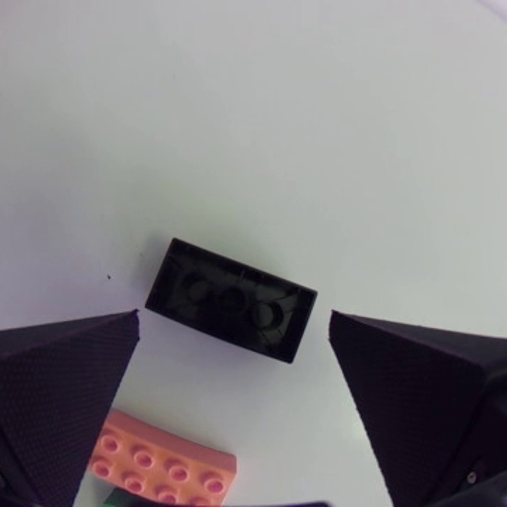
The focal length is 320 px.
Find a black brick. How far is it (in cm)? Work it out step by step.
Location: (230, 299)
Opposite edges: (158, 273), (305, 329)
Apparent size = √((305 - 158)² + (329 - 273)²) = 157 px
Physical size ≈ 6.4 cm
Distance = focal length × physical size / apparent size = 320 × 6.4 / 157 = 13.0 cm
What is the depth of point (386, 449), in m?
0.065
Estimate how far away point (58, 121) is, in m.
0.169
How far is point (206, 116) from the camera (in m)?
0.170
